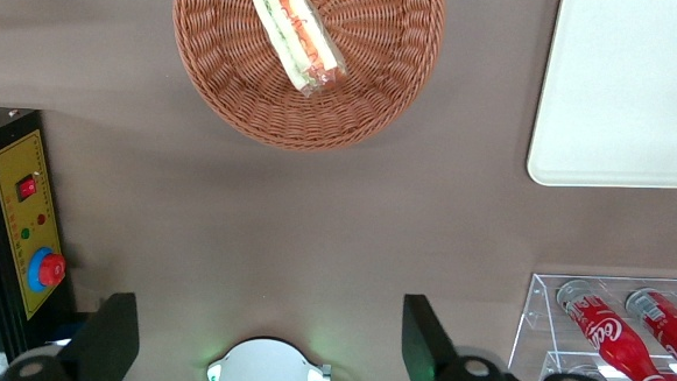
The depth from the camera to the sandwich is 45.1 centimeters.
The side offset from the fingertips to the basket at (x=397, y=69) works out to 12.1 centimeters right.
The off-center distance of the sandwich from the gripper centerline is 0.6 centimeters right.
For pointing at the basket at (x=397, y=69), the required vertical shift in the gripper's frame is up.
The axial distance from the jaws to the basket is 38.6 centimeters.
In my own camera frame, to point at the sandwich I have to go up.
